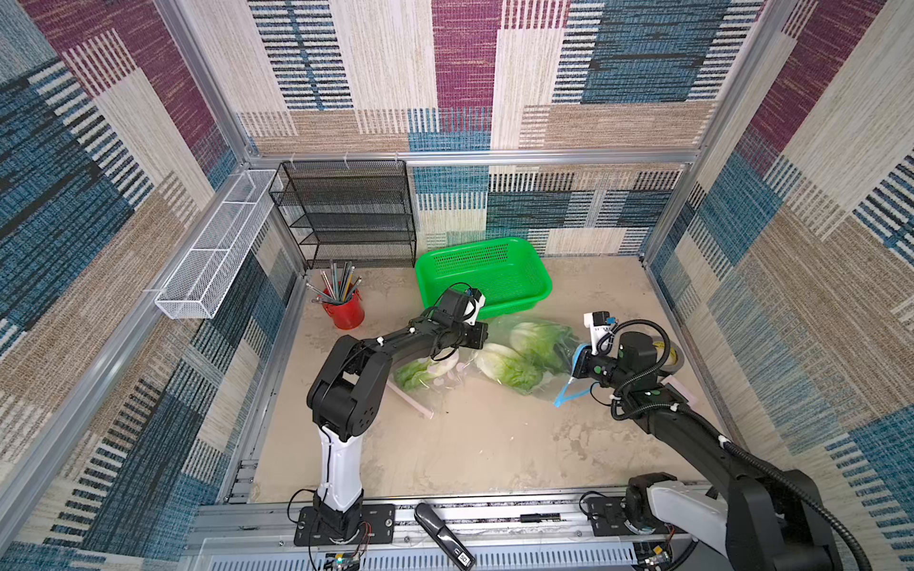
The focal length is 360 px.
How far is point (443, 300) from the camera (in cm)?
79.0
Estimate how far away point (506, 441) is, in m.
0.86
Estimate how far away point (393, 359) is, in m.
0.56
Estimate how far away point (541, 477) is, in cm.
80.6
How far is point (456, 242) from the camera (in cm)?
121.3
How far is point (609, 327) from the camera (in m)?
0.76
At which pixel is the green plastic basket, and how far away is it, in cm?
(506, 273), 119.0 cm
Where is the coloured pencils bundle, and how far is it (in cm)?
(345, 289), 102.3 cm
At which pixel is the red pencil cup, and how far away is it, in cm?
(348, 315), 106.0 cm
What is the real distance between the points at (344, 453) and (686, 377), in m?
0.87
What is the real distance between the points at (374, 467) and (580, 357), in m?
0.52
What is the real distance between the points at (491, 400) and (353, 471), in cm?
40.2
